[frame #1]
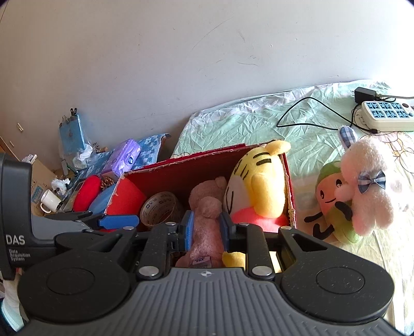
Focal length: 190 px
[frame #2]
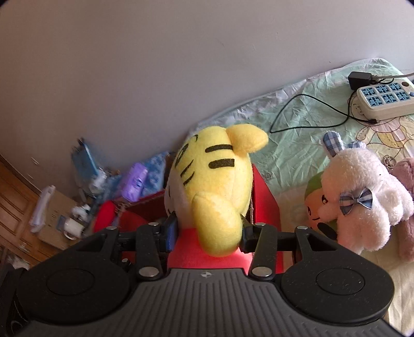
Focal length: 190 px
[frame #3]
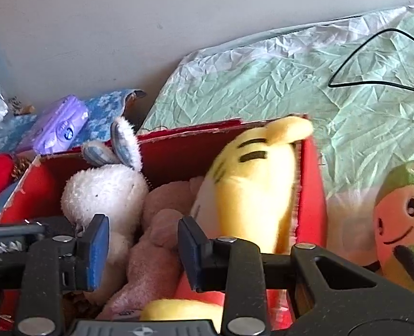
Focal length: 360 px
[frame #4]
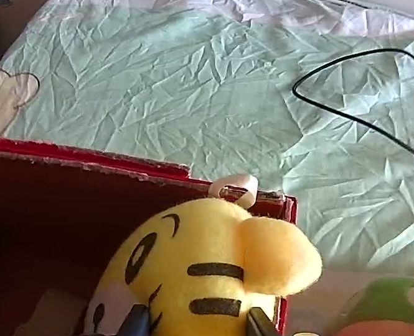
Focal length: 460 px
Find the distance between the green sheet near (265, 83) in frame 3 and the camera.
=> 54.3 centimeters.
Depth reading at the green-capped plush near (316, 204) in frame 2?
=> 23.4 centimeters.
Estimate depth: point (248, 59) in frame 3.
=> 60.2 centimeters.
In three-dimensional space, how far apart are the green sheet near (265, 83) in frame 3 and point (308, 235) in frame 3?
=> 36.3 centimeters.
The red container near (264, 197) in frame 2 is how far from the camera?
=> 24.6 centimeters.
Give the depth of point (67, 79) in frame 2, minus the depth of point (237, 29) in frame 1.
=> 14.5 centimeters.
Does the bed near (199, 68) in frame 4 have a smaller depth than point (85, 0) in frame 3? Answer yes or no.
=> Yes.
